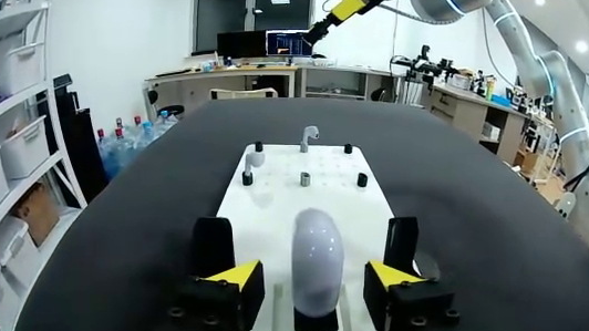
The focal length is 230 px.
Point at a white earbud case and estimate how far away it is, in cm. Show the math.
Position in the image: (318, 251)
Edges: (292, 263), (342, 263)
Size in pixels = 342 - 292 = 50 px
True size ≈ 2.2 cm
Distance = focal length · true size / size in pixels = 230 · 2.2 / 50 = 10.1 cm
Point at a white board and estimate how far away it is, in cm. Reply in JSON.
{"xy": [280, 209], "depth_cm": 20.6}
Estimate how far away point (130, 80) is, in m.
1.69
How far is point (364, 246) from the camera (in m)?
0.17
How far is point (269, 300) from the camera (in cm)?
12.7
